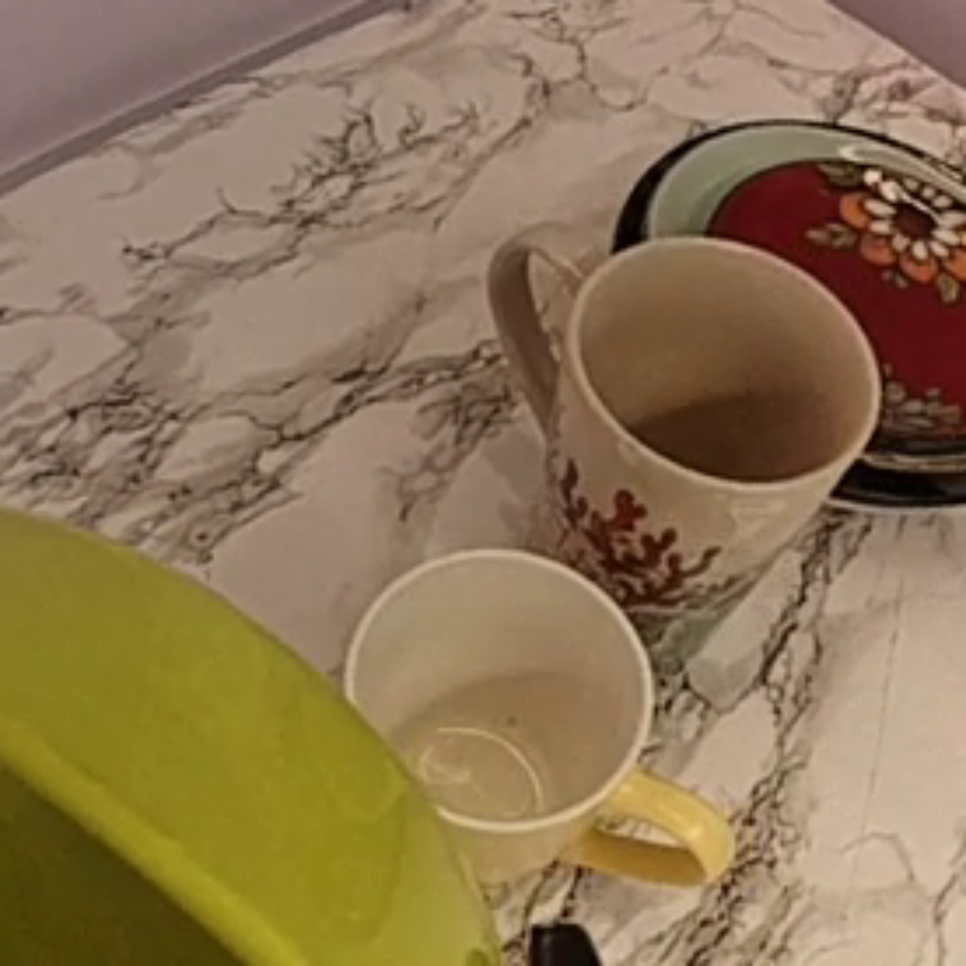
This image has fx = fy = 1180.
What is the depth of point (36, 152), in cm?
55.0
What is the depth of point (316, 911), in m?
0.066
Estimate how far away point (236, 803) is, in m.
0.069
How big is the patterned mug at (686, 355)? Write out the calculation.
True span ~ 10.2 cm
Edges: (546, 496), (782, 260)
Apparent span = sqrt((782 - 546)**2 + (496 - 260)**2) = 334 px
